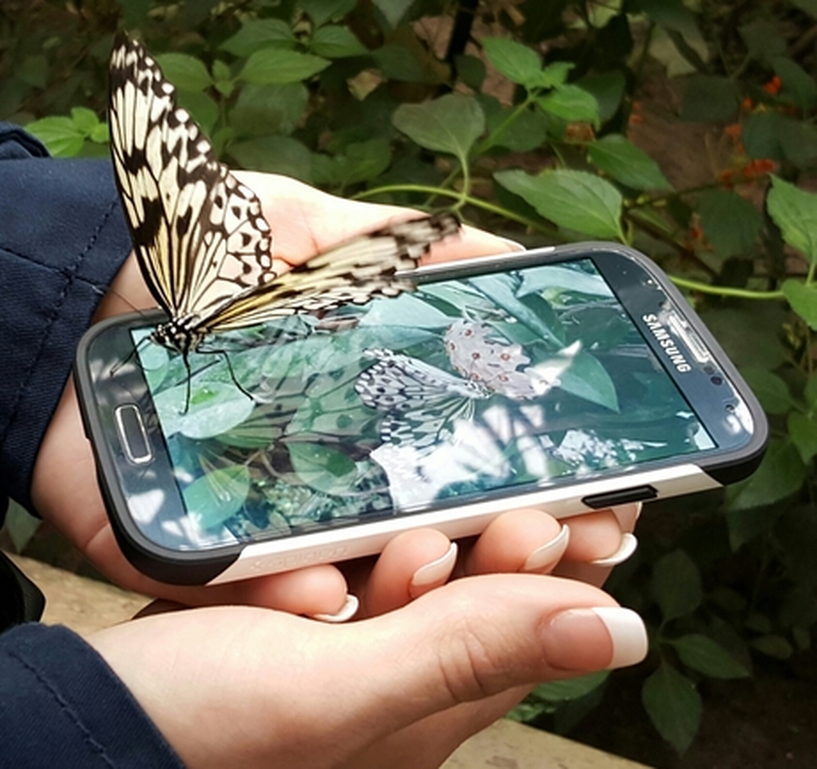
**Question:** How long is the phone case seen at (450, 398) in reality?
a) 238mm b) 428mm c) 770mm d) 132mm
**Answer:** d

**Question:** Check the length of the smartphone seen at (411, 414).
a) 250mm b) 138mm c) 453mm d) 76mm
**Answer:** b

